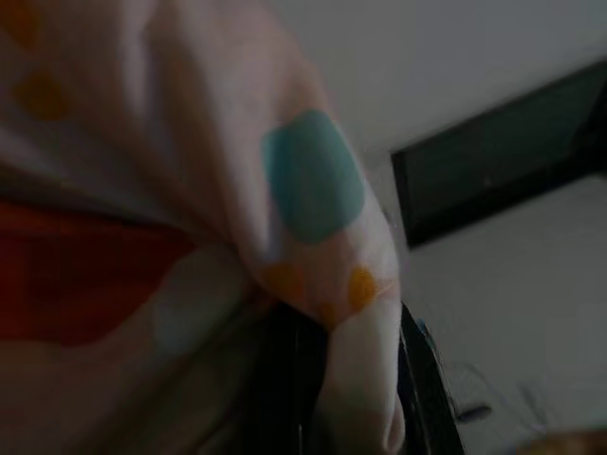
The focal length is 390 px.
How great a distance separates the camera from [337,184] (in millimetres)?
68

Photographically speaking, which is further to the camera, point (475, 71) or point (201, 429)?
point (475, 71)

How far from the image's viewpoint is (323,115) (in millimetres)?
73

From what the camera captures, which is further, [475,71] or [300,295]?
[475,71]

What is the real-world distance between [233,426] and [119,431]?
0.075 ft

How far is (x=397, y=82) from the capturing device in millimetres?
825

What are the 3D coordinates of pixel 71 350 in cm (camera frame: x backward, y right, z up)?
(-8.0, -4.9, -2.6)

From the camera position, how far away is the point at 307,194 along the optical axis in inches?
2.67

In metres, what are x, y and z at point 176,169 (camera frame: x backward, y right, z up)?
(-0.073, -0.025, 0.011)

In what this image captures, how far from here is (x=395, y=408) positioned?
0.063 metres

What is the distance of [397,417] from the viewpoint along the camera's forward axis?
0.063 metres

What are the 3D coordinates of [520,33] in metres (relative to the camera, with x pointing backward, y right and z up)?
(-0.823, 0.457, 0.413)

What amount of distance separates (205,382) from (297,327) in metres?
0.021

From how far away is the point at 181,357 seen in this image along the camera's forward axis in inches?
2.93

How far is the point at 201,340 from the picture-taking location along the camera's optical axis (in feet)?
0.245

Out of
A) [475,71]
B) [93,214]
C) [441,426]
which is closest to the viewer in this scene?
[441,426]

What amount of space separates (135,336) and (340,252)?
0.143 ft

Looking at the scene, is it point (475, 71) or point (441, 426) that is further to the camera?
point (475, 71)

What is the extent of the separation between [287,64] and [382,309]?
0.165 ft

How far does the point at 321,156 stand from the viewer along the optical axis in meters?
0.069

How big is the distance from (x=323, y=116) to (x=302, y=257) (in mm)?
27

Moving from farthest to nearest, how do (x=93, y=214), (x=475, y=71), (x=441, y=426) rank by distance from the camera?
(x=475, y=71)
(x=93, y=214)
(x=441, y=426)
